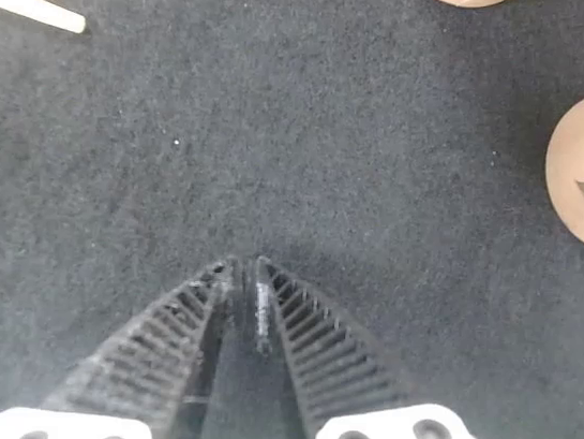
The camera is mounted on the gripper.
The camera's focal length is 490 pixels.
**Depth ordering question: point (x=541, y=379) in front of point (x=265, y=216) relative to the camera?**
no

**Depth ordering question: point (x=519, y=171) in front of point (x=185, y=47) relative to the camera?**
no

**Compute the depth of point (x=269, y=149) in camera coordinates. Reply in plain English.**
5.4 inches.

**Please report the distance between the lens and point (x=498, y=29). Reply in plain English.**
I'd say 5.9 inches.

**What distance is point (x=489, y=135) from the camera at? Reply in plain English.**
It's roughly 5.9 inches from the lens.

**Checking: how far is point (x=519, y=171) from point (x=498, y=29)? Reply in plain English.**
I'd say 1.7 inches.

